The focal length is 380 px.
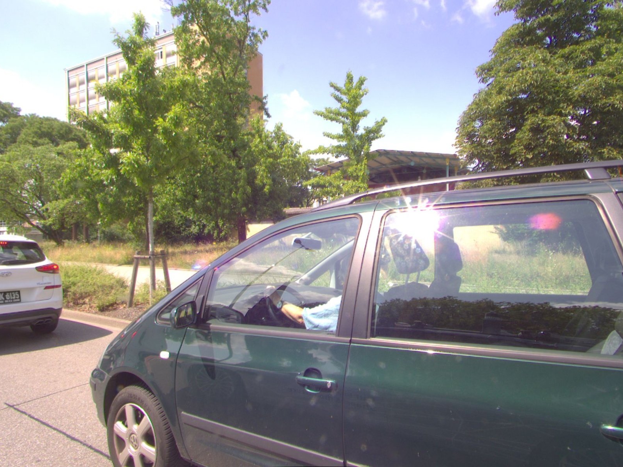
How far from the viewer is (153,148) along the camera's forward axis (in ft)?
27.6

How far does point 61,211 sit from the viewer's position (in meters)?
30.6

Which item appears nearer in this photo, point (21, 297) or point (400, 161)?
point (21, 297)

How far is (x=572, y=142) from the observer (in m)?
11.9

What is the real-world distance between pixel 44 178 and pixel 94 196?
1591cm

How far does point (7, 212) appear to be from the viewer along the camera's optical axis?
98.1 ft

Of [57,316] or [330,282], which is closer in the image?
[330,282]

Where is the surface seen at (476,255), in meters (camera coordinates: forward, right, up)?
(1.46, 0.63, -0.08)

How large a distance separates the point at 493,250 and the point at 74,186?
20.1m

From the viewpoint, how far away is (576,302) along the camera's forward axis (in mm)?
2439

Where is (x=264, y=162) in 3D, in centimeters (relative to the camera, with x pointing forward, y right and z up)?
(1745, -211, 312)

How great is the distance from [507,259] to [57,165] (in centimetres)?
3195

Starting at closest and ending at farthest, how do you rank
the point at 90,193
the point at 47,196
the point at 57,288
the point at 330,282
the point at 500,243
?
the point at 500,243
the point at 330,282
the point at 57,288
the point at 90,193
the point at 47,196

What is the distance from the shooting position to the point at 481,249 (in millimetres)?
1474

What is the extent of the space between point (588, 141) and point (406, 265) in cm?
1642

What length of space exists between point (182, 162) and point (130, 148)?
1.03m

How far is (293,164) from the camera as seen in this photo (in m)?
17.6

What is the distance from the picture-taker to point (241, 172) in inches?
767

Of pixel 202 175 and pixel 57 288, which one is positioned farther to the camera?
pixel 202 175

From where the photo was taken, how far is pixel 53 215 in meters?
26.3

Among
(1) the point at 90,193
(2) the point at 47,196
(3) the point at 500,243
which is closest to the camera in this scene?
(3) the point at 500,243

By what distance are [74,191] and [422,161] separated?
121ft

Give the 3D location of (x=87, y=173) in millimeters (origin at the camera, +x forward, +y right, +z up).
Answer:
(17756, -10301, 2640)
